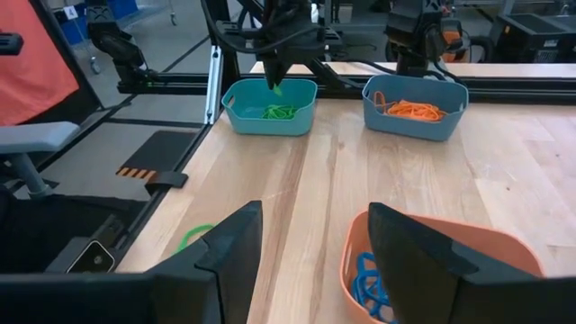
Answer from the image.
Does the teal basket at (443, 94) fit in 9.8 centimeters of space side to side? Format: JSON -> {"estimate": false}
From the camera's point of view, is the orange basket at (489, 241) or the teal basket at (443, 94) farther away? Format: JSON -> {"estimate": "teal basket"}
